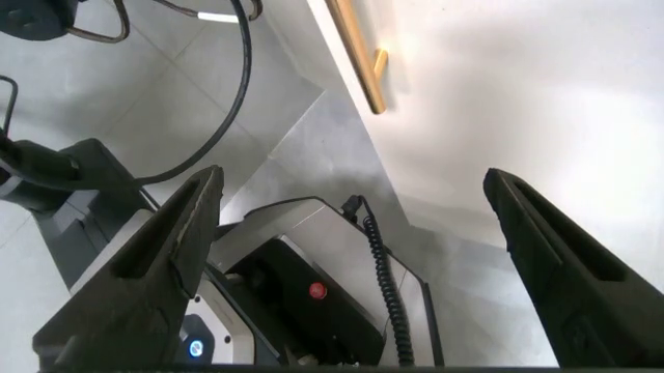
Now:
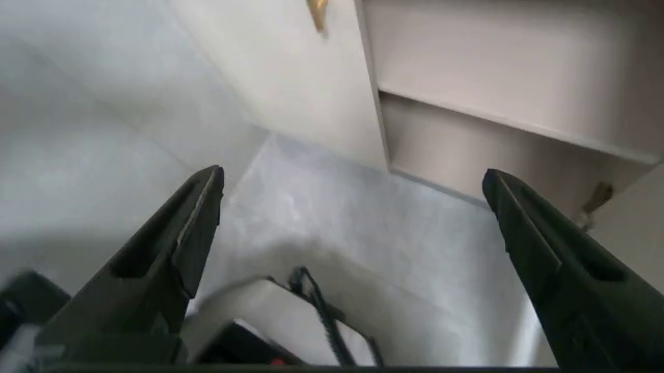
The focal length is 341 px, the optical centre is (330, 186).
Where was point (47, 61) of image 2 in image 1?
out of view
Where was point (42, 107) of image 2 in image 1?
out of view
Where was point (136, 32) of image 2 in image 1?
out of view
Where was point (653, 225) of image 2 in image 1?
out of view
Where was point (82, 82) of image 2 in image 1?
out of view
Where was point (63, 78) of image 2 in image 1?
out of view
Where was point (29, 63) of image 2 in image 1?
out of view
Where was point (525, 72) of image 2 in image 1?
out of view
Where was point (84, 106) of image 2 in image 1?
out of view
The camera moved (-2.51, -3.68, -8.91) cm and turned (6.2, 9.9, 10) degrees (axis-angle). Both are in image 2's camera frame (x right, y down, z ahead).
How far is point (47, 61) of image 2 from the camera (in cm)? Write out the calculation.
In image 1: out of view, so can't triangulate
Depth: about 49.4 cm
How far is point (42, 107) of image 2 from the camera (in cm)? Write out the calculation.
In image 1: out of view, so can't triangulate
Depth: about 51.4 cm
